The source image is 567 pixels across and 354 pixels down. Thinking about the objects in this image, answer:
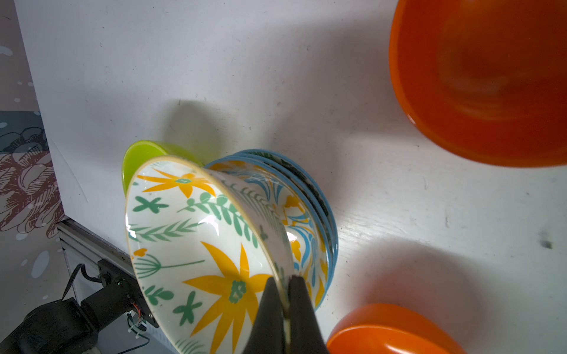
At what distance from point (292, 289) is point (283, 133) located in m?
0.137

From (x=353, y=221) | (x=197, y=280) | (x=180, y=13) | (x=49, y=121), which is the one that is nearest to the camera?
(x=197, y=280)

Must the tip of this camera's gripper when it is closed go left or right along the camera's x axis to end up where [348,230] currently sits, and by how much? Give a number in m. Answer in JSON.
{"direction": "right", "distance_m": 0.060}

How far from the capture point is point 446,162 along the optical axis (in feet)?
0.471

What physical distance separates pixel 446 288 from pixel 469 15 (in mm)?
182

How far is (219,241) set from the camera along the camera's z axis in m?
0.153

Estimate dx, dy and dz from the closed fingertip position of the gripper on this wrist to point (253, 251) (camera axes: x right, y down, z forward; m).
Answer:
(-0.022, 0.002, 0.051)

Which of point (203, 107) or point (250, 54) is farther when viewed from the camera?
point (203, 107)

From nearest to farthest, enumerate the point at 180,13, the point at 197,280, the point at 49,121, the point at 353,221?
the point at 197,280 < the point at 353,221 < the point at 180,13 < the point at 49,121

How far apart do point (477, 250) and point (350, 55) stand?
0.167 metres

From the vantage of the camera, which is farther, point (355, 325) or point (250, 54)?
point (250, 54)

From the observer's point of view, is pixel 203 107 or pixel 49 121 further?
pixel 49 121

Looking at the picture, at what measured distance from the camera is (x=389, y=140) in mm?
156

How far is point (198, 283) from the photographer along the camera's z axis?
0.464 ft

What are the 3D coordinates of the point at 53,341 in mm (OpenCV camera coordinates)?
(-333, 224, 288)

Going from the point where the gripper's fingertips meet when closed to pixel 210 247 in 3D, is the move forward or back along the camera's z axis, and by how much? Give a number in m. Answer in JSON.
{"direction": "forward", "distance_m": 0.057}

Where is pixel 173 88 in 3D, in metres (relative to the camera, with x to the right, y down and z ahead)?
(-0.133, -0.099, 0.240)

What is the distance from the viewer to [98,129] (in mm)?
333

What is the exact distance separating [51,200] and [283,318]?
0.729m

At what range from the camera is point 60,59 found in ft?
1.099

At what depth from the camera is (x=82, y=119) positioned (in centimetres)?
34.8

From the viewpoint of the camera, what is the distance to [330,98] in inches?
6.58

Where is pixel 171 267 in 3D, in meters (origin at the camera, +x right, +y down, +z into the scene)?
(-0.079, 0.061, 0.140)

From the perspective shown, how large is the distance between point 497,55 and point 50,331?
0.572 metres

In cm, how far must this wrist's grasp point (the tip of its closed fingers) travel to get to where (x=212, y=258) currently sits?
7.8

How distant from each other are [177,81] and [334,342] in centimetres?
29.3

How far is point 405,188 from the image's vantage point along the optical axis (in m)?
0.158
